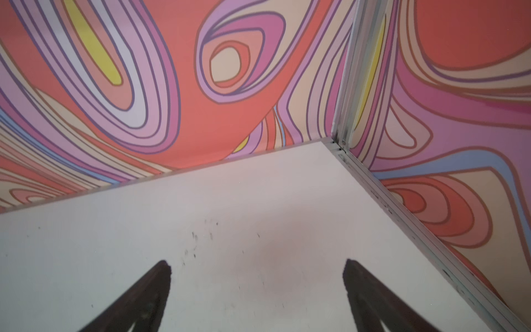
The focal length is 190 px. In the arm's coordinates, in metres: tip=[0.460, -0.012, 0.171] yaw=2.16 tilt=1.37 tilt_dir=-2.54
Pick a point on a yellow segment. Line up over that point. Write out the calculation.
Yellow segment: pixel (244, 143)
Where the gripper would land: below the image
Offset right in the image ≈ -0.033 m
Offset up in the image ≈ 0.342 m
Image right, in the arm's axes = (cos(yaw), sin(yaw)) = (cos(2.16), sin(2.16)) = (-0.556, 0.831)
Image up, in the arm's axes = (-sin(yaw), cos(yaw)) = (-0.831, -0.556)
Move = offset right · image right + offset up · image up = -0.033 · (-0.556, 0.831) + 0.342 · (-0.831, -0.556) = (-0.266, -0.218) m
Target = tip + move = (0.460, -0.012) + (-0.266, -0.218) = (0.194, -0.230) m
Length of the move = √((-0.266)² + (-0.218)²) = 0.344 m
Lined up before the move (within 0.02 m)? 0.344 ≥ 0.02, so no
